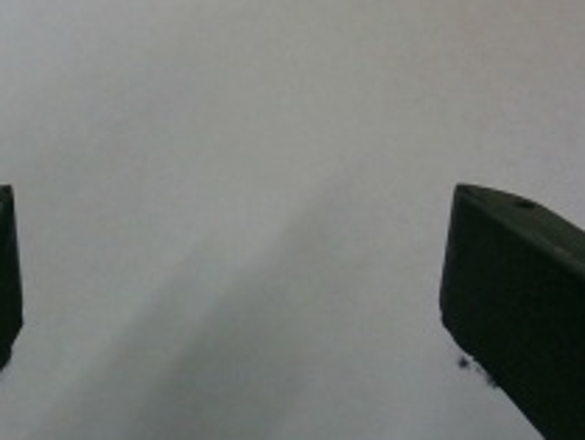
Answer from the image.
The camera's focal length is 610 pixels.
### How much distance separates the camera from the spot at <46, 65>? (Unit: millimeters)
162 mm

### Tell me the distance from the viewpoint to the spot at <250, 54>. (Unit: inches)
6.7 in

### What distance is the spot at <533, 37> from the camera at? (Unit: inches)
7.2 in

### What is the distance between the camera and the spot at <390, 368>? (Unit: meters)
0.142 m

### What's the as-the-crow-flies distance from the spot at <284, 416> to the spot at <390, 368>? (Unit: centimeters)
2.6 cm

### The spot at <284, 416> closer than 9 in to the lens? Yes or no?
yes

